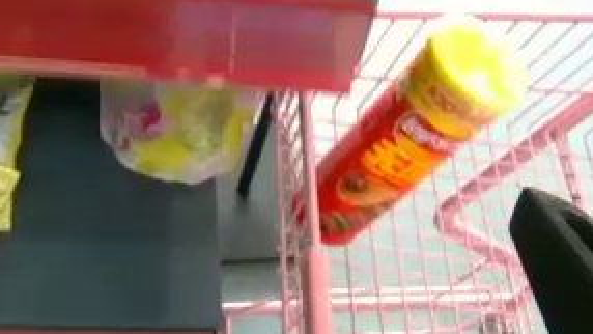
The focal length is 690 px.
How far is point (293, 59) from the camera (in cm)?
27.6
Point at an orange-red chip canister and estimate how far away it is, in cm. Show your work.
Pixel: (407, 133)
Edges: (380, 98), (436, 167)
Size in the image = √((436 − 380)² + (167 − 98)²) = 89 px
Physical size ≈ 6.1 cm
Depth = focal length × physical size ÷ size in the image = 690 × 6.1 ÷ 89 = 47.3 cm
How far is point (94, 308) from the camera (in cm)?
63.4
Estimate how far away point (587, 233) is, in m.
0.110
